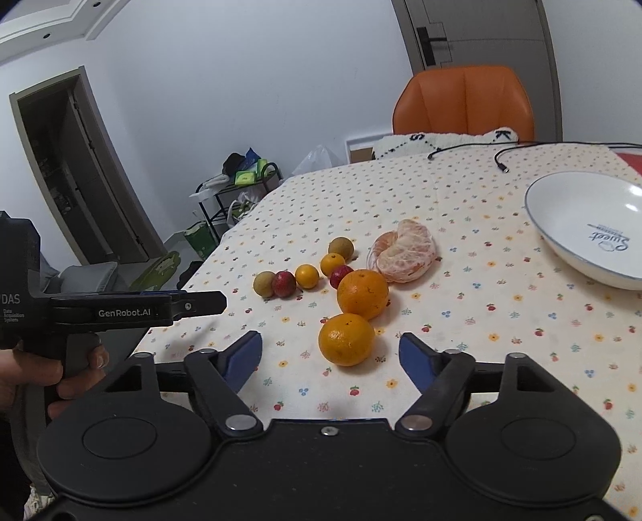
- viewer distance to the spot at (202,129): 1.9 meters
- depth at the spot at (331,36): 1.4 meters
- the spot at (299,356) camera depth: 0.2 meters
